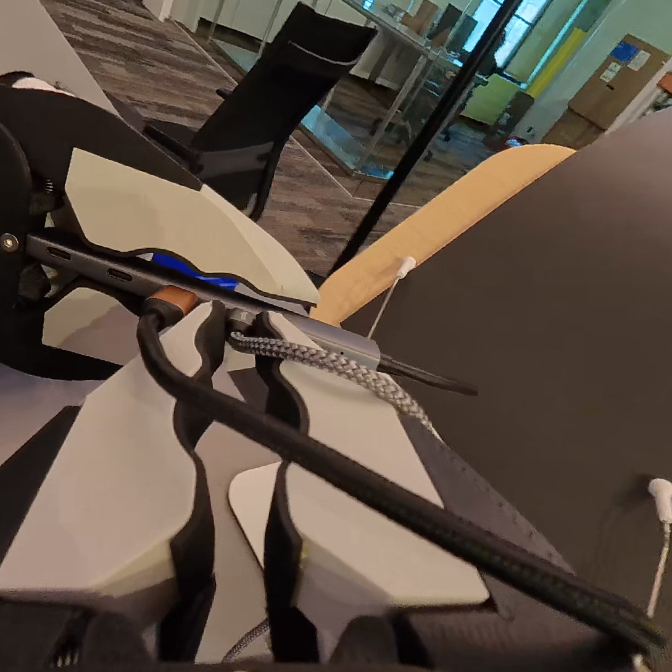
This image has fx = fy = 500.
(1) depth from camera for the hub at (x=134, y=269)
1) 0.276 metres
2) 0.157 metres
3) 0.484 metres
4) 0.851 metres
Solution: 2) 0.157 metres
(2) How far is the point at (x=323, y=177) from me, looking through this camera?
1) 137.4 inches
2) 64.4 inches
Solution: 1) 137.4 inches
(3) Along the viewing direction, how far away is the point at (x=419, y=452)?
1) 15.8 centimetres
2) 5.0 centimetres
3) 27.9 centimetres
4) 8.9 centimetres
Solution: 4) 8.9 centimetres
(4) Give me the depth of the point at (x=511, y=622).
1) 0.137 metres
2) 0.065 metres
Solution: 2) 0.065 metres
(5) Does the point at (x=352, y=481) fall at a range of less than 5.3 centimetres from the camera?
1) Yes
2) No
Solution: 2) No
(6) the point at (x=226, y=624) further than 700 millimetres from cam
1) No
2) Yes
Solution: 1) No
